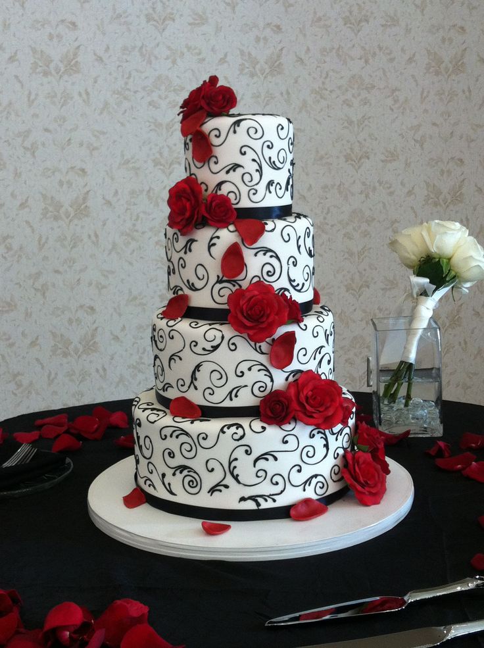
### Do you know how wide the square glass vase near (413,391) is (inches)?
Approx. 4.5 inches

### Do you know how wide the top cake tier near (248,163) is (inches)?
Approx. 6.1 inches

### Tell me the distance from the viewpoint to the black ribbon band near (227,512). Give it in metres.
Approx. 1.616 metres

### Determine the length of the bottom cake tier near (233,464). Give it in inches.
Approx. 11.3 inches

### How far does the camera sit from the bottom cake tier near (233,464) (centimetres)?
Approx. 161.6 centimetres

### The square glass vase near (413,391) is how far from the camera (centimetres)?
Approx. 192.4 centimetres

